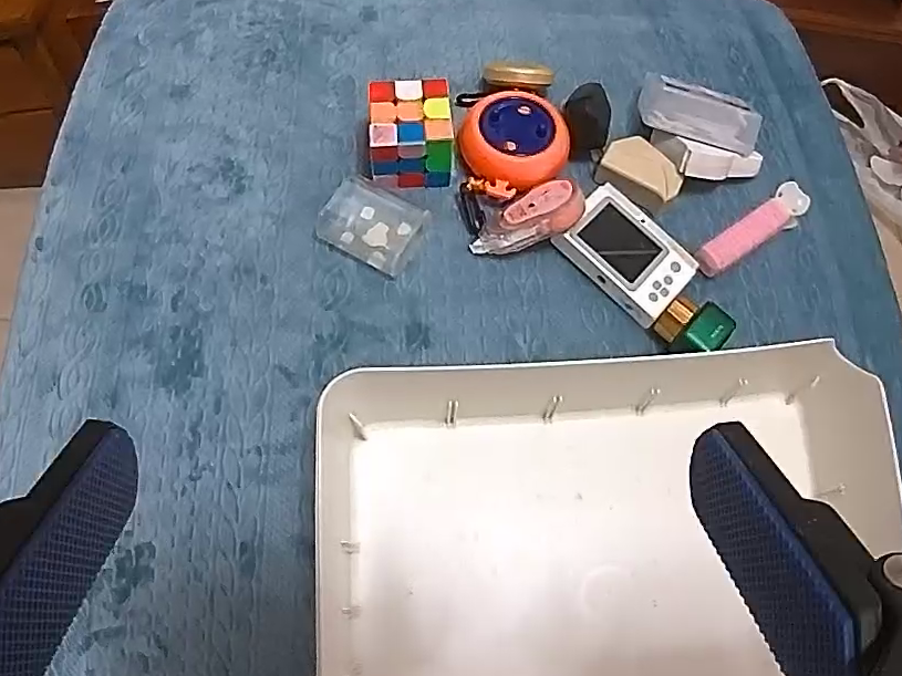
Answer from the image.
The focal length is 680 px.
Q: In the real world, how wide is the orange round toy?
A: It measures about 75 mm.
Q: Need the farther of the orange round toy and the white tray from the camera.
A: I'd go with the orange round toy.
